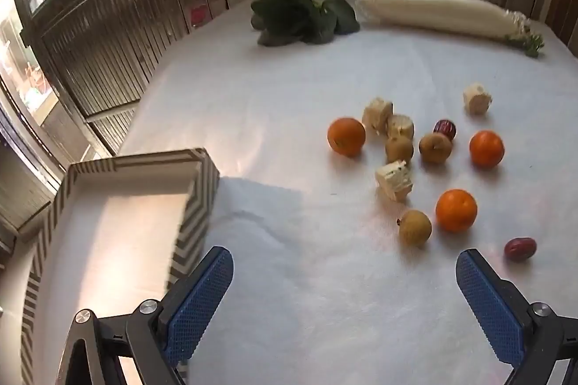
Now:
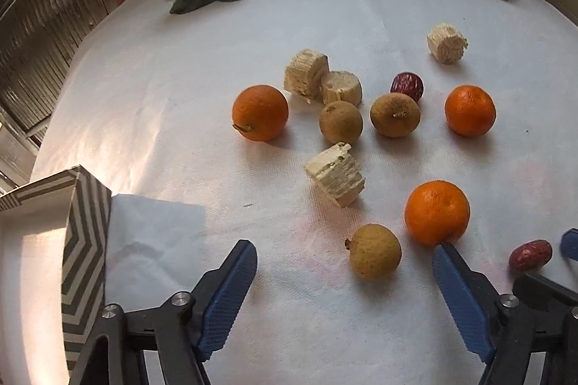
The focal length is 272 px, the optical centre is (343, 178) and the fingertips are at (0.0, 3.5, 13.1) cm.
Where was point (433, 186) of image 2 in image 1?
[455, 192]
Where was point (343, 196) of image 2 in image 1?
[399, 192]
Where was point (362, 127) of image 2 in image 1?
[413, 153]
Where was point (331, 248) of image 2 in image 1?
[386, 226]
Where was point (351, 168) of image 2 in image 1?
[405, 176]
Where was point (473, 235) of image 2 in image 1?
[480, 229]
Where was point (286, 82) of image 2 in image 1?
[364, 118]
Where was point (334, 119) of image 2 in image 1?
[395, 146]
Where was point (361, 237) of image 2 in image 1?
[407, 217]
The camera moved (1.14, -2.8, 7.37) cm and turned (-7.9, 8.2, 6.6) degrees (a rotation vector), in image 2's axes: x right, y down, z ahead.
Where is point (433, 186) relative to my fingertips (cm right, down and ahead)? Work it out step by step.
Match in image 1: (455, 192)
Lens distortion: small
Corrected for the turn = (455, 192) rotated by (7.9, -8.2, -6.6) degrees = (411, 144)
Shift in y = 144 - 186 = -42 px
Pixels from centre = 144 - 178 = -34 px
Depth = (focal length × move down - pixels from centre × move ahead) / shift = (272 × (-2.8) - (-34) × 7.37) / (-42) = (-761.6 - (-250.58)) / (-42) = -511.02 / (-42) = 12.2 cm
Right of the camera ≈ 4.2 cm
Down from the camera ≈ 0.4 cm
Offset = (right, down, depth) - fingertips = (4.2, 0.4, 12.2) - (0.0, 3.5, 13.1) = (4.2, -3.1, -0.9) cm
If I closed now, would that point be between the fingertips? no
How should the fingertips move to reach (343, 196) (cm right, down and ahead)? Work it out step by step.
Match in image 1: (399, 192)
Lens distortion: small
Corrected for the turn = (399, 192) rotated by (7.9, -8.2, -6.6) degrees = (359, 150)
Shift in y = 150 - 196 = -46 px
Pixels from centre = 150 - 178 = -28 px
Depth = (focal length × move down - pixels from centre × move ahead) / shift = (272 × (-2.8) - (-28) × 7.37) / (-46) = (-761.6 - (-206.36)) / (-46) = -555.24 / (-46) = 12.1 cm
Right of the camera = (x - centre x) × depth / focal length = (343 - 343) × 12.1 / 272 = 0.0 cm
Down from the camera = (y - centre y) × depth / focal length = (196 - 178) × 12.1 / 272 = 0.8 cm
Offset = (right, down, depth) - fingertips = (0.0, 0.8, 12.1) - (0.0, 3.5, 13.1) = (0.0, -2.7, -1.0) cm
If I closed now, would that point be between the fingertips? no
